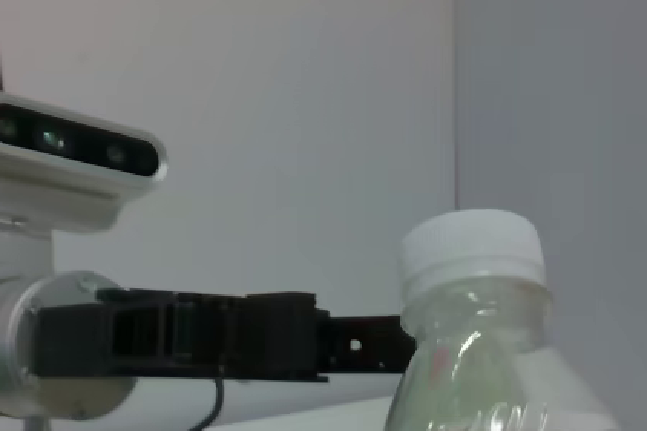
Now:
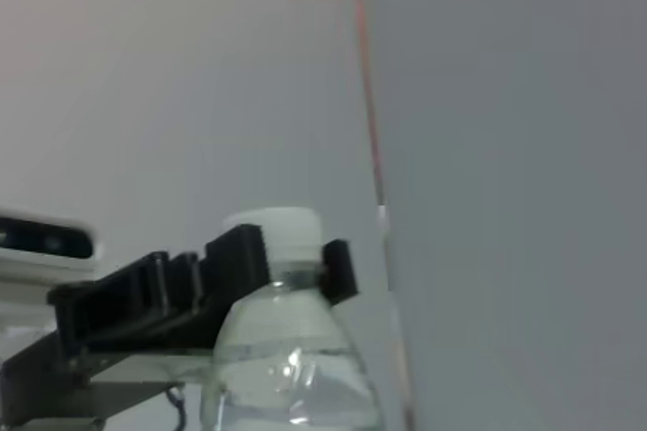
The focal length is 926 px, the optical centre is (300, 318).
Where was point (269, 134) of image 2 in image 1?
[351, 23]
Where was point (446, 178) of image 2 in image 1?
[540, 94]
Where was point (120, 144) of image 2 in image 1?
[190, 19]
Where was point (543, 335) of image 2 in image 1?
[622, 280]
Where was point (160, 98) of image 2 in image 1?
out of view
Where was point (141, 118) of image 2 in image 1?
out of view
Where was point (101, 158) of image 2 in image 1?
[169, 32]
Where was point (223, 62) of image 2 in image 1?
out of view
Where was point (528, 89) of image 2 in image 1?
out of view
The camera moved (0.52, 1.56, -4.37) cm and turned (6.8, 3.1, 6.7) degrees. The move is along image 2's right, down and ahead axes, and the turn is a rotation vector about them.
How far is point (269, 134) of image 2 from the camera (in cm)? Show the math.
In image 1: (351, 23)
Lens distortion: small
With the camera's turn undone = (351, 23) rotated by (-6.8, -3.1, -6.7) degrees = (273, 139)
Shift in y = 139 - 134 = 5 px, too small to triangulate
Depth: about 89.1 cm
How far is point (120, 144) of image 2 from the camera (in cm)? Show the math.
In image 1: (190, 19)
Lens distortion: small
With the camera's turn undone = (190, 19) rotated by (-6.8, -3.1, -6.7) degrees = (116, 151)
Shift in y = 151 - 144 = 7 px, too small to triangulate
Depth: about 82.9 cm
